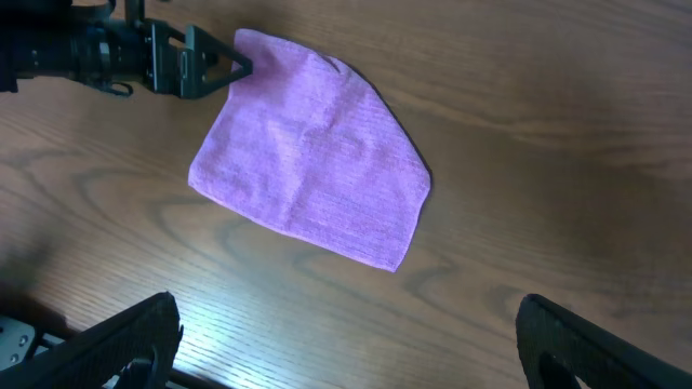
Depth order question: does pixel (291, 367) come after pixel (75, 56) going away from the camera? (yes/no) Yes
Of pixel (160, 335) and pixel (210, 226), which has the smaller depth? Pixel (160, 335)
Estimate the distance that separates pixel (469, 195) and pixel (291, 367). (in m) Around 0.288 metres
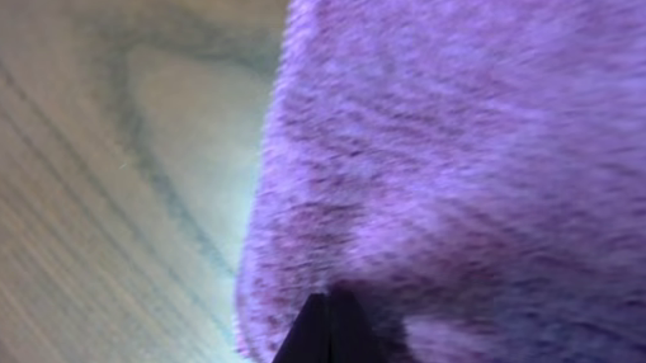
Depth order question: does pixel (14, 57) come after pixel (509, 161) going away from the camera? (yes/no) Yes
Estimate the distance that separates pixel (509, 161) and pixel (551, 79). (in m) Around 0.016 metres
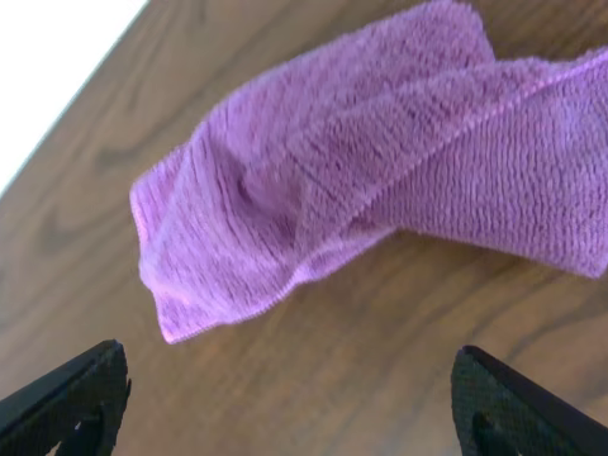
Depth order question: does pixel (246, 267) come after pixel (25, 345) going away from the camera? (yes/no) No
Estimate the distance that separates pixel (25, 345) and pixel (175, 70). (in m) Around 0.223 metres
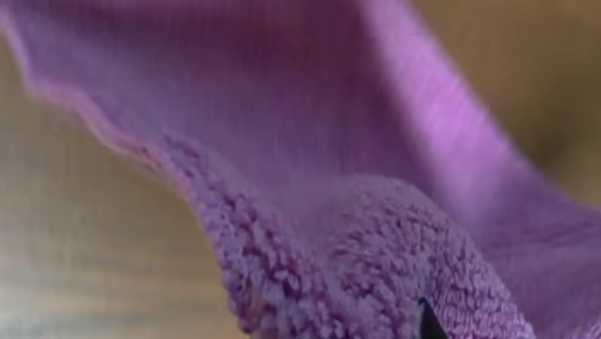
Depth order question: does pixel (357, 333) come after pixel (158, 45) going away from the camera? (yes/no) No
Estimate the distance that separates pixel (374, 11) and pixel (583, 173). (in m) Around 0.174 metres
